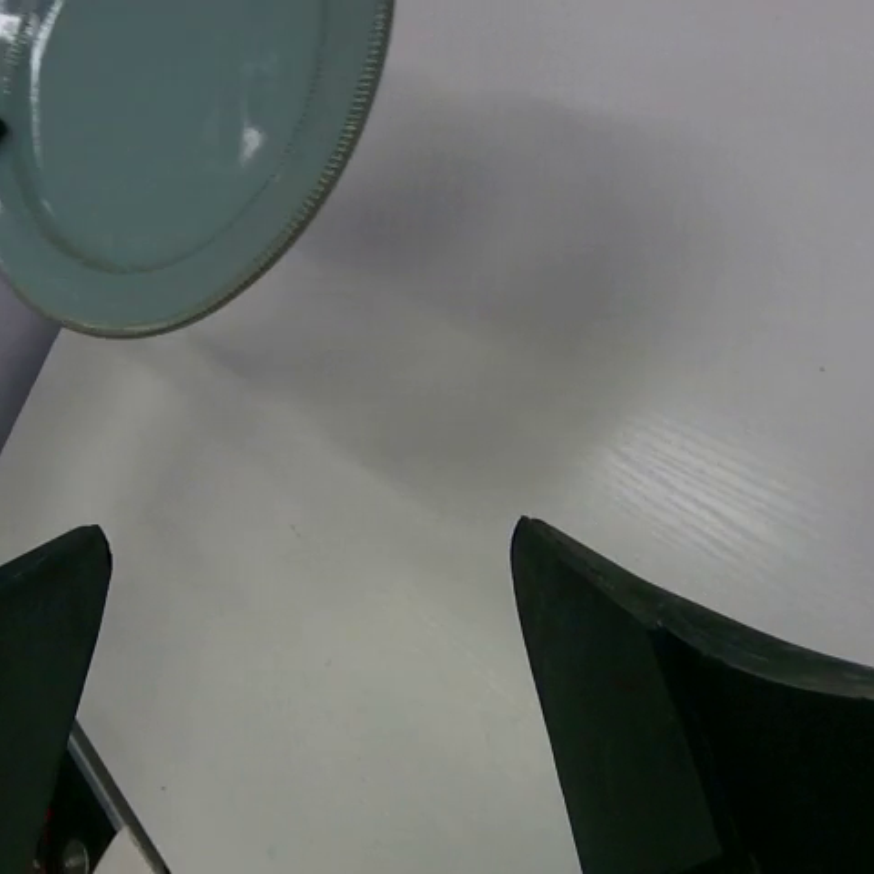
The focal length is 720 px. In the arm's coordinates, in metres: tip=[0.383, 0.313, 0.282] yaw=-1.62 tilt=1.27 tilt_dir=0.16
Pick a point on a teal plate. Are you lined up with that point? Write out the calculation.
Teal plate: pixel (177, 137)
Where the gripper would land if lowered straight down: (627, 618)
Error right in the image ≈ -0.085 m
Error up in the image ≈ 0.169 m
Image right, in the arm's axes = (cos(yaw), sin(yaw)) = (cos(-1.62), sin(-1.62)) = (-0.049, -0.999)
Image up, in the arm's axes = (-sin(yaw), cos(yaw)) = (0.999, -0.049)
Move = error right × image right + error up × image up = -0.085 × (-0.049, -0.999) + 0.169 × (0.999, -0.049) = (0.173, 0.077) m
Goal = tip + move = (0.383, 0.313) + (0.173, 0.077) = (0.556, 0.390) m
Distance to move = √(0.173² + 0.077²) = 0.189 m
Lined up (within 0.02 m)? 0.189 ≥ 0.02, so no
